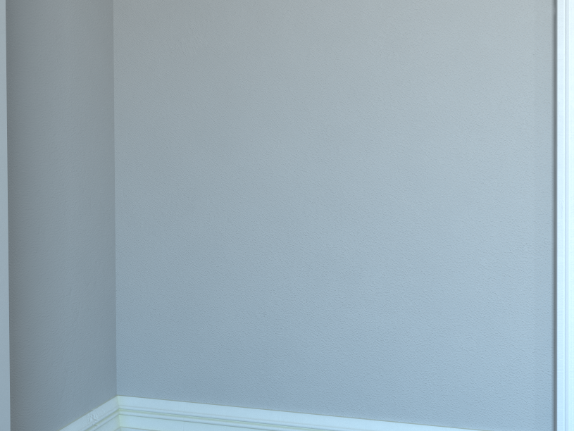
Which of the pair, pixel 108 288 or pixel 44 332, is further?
pixel 108 288

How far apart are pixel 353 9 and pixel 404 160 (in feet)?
1.76

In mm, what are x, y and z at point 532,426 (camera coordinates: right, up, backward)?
(767, -659, -1982)

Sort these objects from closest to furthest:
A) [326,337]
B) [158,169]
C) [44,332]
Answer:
[44,332] < [326,337] < [158,169]

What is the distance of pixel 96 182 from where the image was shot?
2.22m

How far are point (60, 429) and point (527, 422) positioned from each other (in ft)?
4.87

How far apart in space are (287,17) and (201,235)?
824 mm

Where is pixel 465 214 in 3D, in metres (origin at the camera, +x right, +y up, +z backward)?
(0.57, 0.00, -2.01)

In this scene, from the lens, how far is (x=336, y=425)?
2.13m

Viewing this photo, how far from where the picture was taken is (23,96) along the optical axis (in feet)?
6.04

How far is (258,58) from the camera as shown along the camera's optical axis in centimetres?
217

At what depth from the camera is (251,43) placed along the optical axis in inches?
85.6

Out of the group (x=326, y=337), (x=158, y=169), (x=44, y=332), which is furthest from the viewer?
(x=158, y=169)

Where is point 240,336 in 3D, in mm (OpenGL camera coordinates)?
(-165, -428, -2228)

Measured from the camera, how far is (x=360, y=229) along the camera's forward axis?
2.10m

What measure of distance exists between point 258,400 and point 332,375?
0.94 ft

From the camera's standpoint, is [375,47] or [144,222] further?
[144,222]

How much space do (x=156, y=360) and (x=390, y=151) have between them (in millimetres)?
1145

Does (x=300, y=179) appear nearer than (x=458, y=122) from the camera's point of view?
No

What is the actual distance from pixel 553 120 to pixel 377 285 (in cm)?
76

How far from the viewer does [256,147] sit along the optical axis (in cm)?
219

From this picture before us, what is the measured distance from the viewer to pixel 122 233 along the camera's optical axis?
2.34 metres

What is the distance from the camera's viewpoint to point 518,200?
1.96 meters
